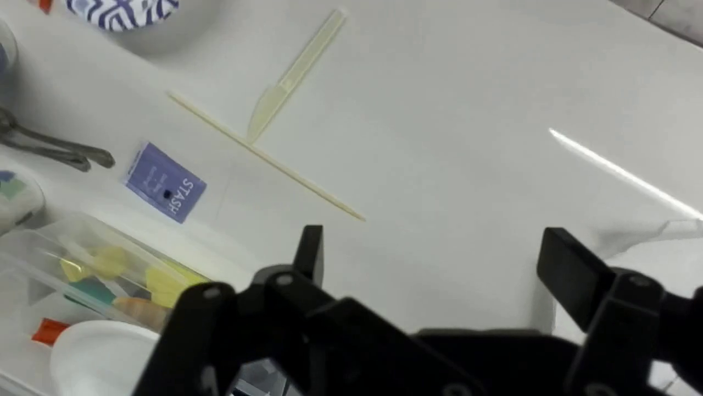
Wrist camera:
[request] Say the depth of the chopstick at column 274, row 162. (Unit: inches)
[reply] Approx. 15.4 in
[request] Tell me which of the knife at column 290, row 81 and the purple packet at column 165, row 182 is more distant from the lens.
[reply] The purple packet
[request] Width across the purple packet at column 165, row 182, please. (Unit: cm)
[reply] Approx. 7.6 cm
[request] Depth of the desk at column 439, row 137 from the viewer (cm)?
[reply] Approx. 34.5 cm
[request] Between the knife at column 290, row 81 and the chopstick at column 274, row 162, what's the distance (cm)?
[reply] Approx. 8.0 cm
